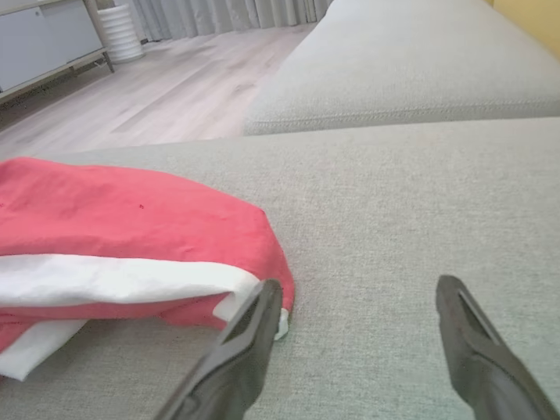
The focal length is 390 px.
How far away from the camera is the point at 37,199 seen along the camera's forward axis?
244 millimetres

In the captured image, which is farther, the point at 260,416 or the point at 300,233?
the point at 300,233

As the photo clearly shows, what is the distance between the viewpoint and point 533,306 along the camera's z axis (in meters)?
0.17

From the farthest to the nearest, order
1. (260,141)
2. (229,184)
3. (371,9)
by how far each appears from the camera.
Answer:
(371,9) > (260,141) > (229,184)

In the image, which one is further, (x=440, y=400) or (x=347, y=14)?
(x=347, y=14)

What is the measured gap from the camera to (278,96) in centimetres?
66.4

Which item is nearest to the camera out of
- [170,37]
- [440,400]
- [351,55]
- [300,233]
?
[440,400]

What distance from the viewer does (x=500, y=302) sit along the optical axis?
179 millimetres

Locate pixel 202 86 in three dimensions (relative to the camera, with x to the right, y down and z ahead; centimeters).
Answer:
(-41.1, -67.0, 232.4)

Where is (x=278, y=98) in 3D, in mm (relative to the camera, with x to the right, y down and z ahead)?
(0, -177, 657)

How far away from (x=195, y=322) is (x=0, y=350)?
0.09 m

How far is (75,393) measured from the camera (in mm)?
203

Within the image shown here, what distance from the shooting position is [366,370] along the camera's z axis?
169mm

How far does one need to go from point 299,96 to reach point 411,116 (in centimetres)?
18.2

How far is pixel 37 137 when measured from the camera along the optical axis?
6.813ft

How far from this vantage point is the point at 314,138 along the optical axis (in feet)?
1.36

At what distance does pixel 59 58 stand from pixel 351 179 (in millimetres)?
2831

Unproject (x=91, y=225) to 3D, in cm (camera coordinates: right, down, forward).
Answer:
(-9.6, 0.9, 21.8)

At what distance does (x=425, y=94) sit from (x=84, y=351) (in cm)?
52.6

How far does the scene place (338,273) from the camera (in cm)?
22.2

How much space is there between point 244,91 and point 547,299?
2.03m

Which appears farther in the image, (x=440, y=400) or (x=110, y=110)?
(x=110, y=110)

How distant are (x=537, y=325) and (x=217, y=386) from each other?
0.16 m
